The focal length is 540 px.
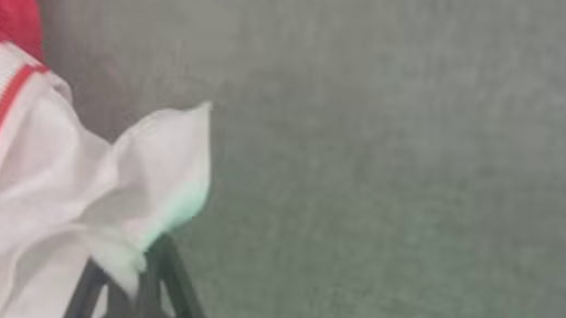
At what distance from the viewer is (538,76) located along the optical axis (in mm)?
175

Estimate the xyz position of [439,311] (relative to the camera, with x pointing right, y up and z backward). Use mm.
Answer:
(40, -41, -165)

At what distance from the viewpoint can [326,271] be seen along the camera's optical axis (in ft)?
0.543

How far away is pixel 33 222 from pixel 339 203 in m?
0.086

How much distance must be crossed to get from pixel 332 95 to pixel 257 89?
2.2 cm

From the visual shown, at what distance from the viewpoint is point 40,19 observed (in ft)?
0.545

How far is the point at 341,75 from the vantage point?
174mm

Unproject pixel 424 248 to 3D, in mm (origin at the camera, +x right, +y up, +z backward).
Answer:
(37, -24, -167)

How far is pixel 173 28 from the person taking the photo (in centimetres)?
17.6

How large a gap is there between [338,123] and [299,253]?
3.9 cm

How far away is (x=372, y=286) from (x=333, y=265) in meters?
0.011

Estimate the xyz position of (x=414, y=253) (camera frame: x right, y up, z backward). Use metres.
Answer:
(0.034, -0.026, -0.167)

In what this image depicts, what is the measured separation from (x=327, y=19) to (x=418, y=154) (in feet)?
0.156

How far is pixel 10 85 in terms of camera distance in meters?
0.128

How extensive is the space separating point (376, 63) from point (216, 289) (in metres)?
0.081

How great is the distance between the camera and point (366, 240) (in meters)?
0.167

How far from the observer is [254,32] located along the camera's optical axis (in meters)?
0.176

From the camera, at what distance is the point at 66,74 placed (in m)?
0.174
